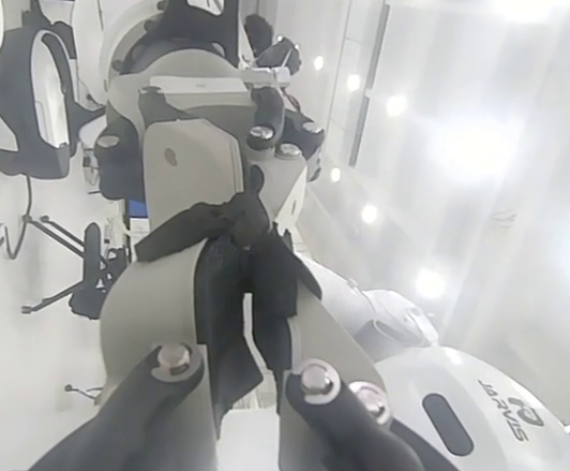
- Where along the depth axis is the point at column 569, row 109, counting from the camera?
- 4.63 meters
- what depth is the point at column 433, row 126 at
- 5.91 meters
- i need the depth for the point at column 53, row 31
- 2.37 meters
- Which one is less deep in the scene, the point at column 563, row 436 or the point at column 329, row 75?
- the point at column 563, row 436
- Please tell me the depth of the point at column 469, row 322 as seen from the camera.
- 5.57 meters
- Looking at this photo, what's the depth of the point at column 388, row 192?
- 6.55 meters
- Distance between the point at column 388, row 192 and the point at column 563, row 436 please
- 6.23 meters
- How far from the point at column 469, row 322 is the point at column 329, row 75?
- 4.00 meters
